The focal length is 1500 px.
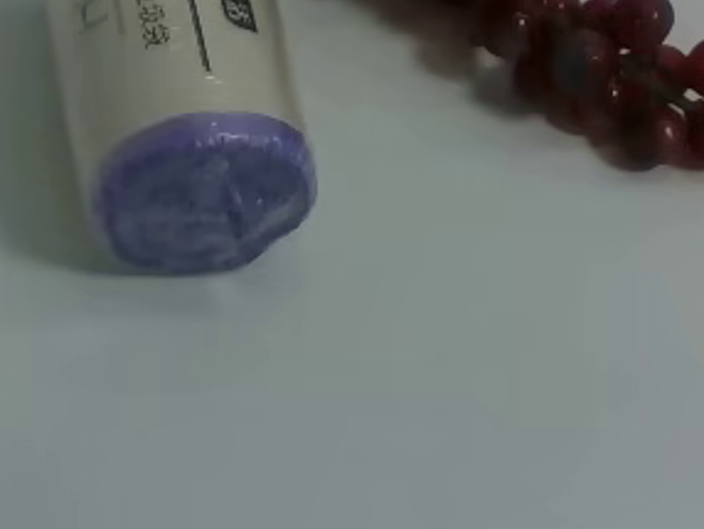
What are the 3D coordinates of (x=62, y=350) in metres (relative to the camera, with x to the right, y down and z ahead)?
(-0.078, 0.024, 0.402)

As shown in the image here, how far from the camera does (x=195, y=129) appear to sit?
14.56 inches

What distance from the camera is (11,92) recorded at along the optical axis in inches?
17.51

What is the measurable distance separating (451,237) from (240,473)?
97 mm

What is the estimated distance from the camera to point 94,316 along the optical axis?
0.41m

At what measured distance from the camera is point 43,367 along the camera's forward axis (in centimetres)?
39.8

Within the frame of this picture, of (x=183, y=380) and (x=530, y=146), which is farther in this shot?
(x=530, y=146)

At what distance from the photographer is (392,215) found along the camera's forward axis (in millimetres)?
440

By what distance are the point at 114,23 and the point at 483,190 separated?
123 mm

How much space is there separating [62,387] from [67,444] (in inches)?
0.65

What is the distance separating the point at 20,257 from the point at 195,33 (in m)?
0.08

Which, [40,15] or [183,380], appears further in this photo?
[40,15]

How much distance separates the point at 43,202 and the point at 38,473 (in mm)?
84

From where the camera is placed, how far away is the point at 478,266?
43.5cm

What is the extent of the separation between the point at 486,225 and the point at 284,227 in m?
0.07

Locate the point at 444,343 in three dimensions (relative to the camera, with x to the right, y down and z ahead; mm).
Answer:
(25, 22, 420)

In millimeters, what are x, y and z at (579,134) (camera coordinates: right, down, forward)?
(68, -40, 464)

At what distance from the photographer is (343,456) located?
397 mm

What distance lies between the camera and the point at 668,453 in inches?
16.19

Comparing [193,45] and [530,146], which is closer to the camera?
[193,45]

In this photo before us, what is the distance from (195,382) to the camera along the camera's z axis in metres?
0.40
